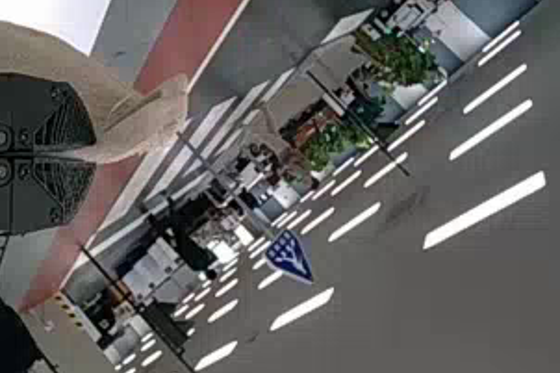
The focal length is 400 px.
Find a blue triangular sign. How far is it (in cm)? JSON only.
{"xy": [286, 255], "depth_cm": 351.1}
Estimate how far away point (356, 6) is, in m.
6.537
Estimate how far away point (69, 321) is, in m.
6.348
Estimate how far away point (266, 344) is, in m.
5.489
